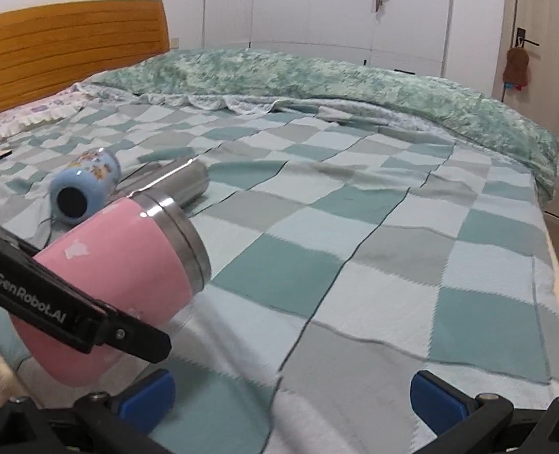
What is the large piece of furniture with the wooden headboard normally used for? Sleeping or resting
Is the bed near [391, 229] in excess of 25 cm from the lens? Answer in JSON. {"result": true}
distance camera the wooden headboard near [36, 49]
Give it in centimeters. Answer in JSON. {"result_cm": 133.3}
Check the photo: how much farther is the blue cup near [87, 187] than the pink cup near [123, 277] in centimeters? Answer in JSON. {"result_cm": 23.8}
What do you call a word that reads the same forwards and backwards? A palindrome
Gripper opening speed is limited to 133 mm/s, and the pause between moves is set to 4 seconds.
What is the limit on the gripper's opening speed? The gripper's opening speed is limited to 133 mm/s.
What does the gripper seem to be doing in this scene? Handling a pink cylindrical container
What's the spatial distance between the wooden headboard near [36, 49] and the pink cup near [123, 277] in centimeters? Answer in JSON. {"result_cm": 187.3}
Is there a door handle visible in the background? Yes, there is.
